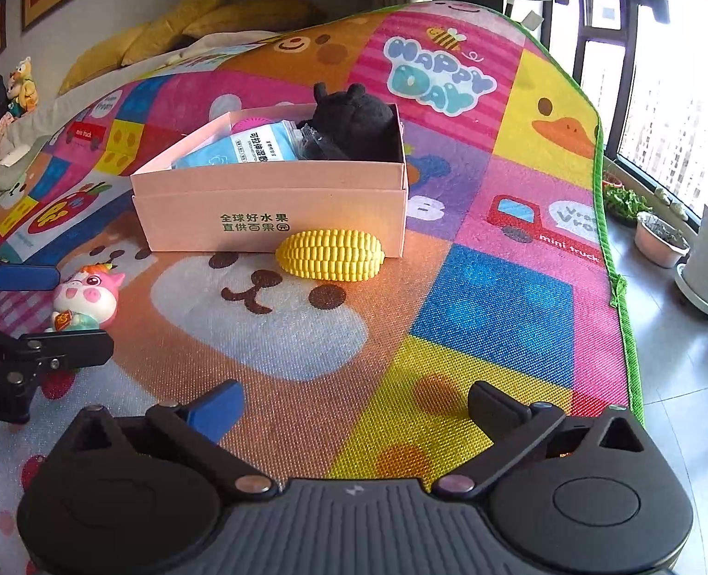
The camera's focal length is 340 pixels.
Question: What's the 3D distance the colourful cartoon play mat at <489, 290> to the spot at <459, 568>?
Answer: 190 mm

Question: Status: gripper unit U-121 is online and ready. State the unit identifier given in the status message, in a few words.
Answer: U-121

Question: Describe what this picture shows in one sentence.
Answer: A robot gripper faces a pink box of items, a yellow corn cob and a small pink pig figure on a colourful cartoon mat.

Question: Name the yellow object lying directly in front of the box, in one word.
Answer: Corn

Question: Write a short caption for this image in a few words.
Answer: Gripper over a colourful cartoon mat

